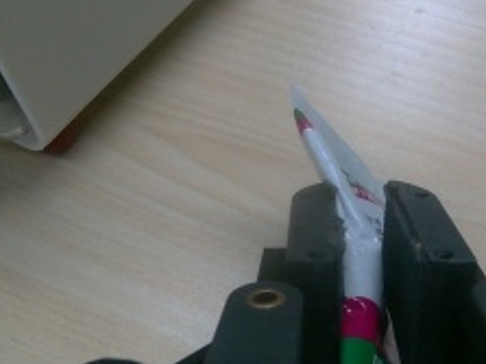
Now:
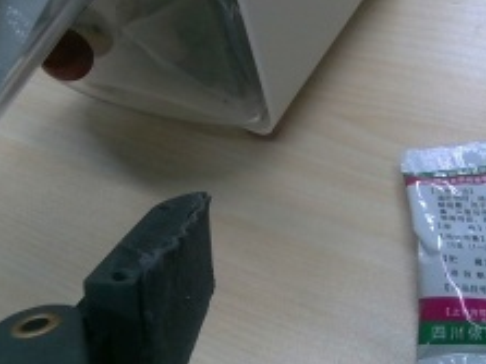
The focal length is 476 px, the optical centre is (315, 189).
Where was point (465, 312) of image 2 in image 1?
out of view
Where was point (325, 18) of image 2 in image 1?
[135, 10]
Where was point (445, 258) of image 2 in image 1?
hidden
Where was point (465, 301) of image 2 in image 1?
out of view
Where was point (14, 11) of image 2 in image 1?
out of view
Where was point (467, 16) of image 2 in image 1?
[324, 28]
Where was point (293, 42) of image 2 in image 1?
[72, 36]
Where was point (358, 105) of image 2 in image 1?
[179, 120]
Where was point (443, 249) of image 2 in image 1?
hidden
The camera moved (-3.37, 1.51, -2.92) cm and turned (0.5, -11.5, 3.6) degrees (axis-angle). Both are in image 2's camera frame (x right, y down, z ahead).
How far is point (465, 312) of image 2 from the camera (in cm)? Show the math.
In image 1: out of view, so can't triangulate
Depth by eye ≈ 13.8 cm
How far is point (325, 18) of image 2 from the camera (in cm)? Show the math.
In image 1: (135, 10)
Lens distortion: small
Without the rotation = (135, 10) rotated by (-0.5, 11.5, -3.6) degrees = (228, 32)
Parallax in x = 228 - 325 = -97 px
Pixels from centre = 228 - 315 = -87 px
Depth = (focal length * move right - pixels from centre * move ahead) / parallax = (476 * (-3.37) - (-87) * (-2.92)) / (-97) = (-1604.12 - 254.04) / (-97) = -1858.16 / (-97) = 19.2 cm
